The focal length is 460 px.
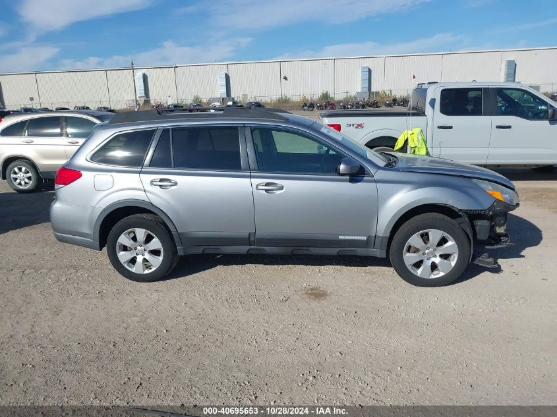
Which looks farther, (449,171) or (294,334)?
(449,171)

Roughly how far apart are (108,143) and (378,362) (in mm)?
3427

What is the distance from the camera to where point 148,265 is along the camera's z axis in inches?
189

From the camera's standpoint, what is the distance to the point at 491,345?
3.57 metres

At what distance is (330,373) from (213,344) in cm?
99

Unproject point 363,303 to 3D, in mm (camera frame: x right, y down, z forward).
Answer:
(800, 893, 4312)

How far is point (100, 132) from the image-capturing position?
16.0 feet

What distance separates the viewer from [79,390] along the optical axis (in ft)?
10.3

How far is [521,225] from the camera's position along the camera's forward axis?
646cm

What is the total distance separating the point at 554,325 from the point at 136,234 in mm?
3926

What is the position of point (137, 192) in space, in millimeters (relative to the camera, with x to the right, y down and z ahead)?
(-1432, -167, 4652)

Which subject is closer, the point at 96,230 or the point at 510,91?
the point at 96,230

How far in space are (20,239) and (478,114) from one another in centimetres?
808

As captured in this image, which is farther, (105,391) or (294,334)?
(294,334)

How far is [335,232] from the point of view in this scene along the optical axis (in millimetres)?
4578

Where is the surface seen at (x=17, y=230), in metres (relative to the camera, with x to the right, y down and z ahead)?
(-3.89, 0.33, 6.83)

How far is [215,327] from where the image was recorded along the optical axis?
13.0ft

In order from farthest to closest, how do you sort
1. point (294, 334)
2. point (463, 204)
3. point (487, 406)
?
point (463, 204) > point (294, 334) > point (487, 406)

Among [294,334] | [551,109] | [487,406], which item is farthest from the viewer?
[551,109]

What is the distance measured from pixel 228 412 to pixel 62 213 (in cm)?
305

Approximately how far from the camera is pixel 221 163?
4688 millimetres

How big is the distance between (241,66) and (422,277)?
5811 cm

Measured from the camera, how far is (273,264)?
17.3 ft
